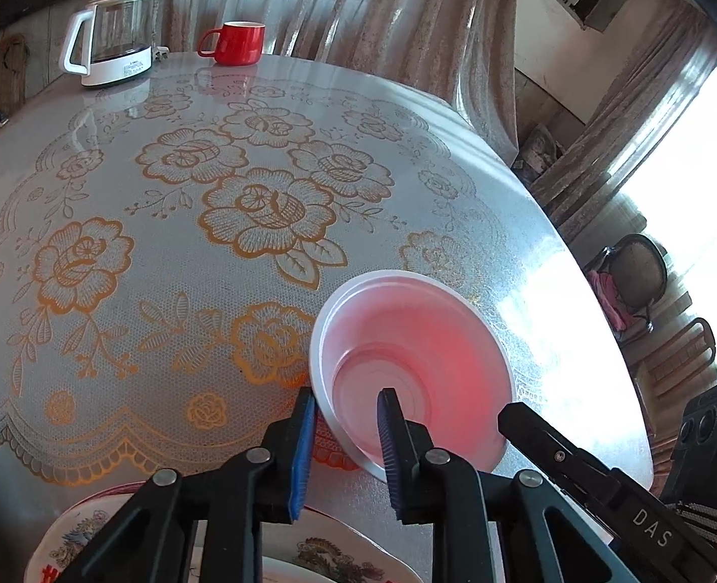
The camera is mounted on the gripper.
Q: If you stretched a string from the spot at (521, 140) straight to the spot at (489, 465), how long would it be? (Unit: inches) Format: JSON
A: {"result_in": 109.3}
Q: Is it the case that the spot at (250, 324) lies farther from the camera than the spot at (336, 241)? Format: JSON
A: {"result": false}
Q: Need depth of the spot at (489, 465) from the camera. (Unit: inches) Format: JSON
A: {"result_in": 4.8}
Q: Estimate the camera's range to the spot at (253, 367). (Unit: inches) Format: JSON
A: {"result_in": 6.4}
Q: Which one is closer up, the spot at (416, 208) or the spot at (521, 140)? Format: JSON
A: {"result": "spot at (416, 208)"}
